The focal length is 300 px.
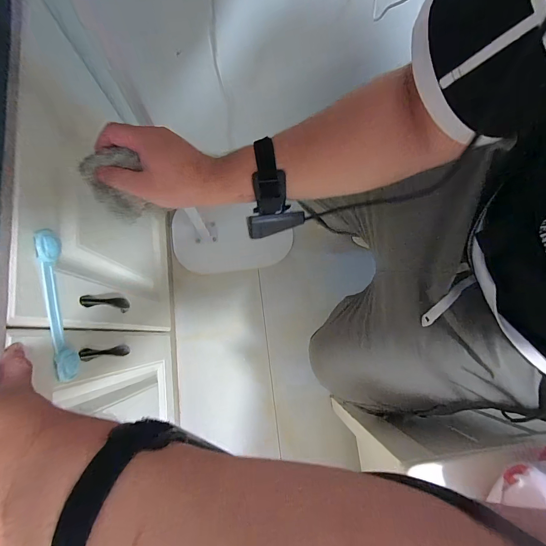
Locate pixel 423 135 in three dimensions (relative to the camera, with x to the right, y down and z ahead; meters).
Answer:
(0.154, -0.140, 0.310)

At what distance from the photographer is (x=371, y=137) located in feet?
1.048

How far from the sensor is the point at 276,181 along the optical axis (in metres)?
0.335

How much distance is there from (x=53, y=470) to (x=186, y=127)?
1.941ft

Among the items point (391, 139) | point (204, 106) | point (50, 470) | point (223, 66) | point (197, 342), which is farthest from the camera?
point (197, 342)

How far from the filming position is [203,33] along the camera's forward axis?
18.26 inches

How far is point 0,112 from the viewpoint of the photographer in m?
0.281

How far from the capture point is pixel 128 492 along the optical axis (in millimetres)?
137

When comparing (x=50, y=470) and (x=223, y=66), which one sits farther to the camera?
(x=223, y=66)

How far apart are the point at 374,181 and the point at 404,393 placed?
0.320m

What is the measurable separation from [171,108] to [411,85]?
0.436 m

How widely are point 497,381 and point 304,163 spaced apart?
38.5 cm

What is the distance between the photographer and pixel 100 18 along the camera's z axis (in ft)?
1.359

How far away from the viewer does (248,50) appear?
1.627 feet

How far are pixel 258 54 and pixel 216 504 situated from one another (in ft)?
1.939

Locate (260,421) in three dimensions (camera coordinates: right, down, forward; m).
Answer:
(-0.031, 0.370, 0.760)

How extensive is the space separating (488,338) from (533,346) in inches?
1.93

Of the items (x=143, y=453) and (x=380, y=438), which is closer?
(x=143, y=453)

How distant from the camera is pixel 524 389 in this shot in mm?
410

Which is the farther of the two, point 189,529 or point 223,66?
point 223,66

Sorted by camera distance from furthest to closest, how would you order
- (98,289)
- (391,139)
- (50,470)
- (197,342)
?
(197,342), (98,289), (391,139), (50,470)

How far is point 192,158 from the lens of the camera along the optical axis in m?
0.337

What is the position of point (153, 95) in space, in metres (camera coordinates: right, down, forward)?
(-0.210, -0.310, 0.536)
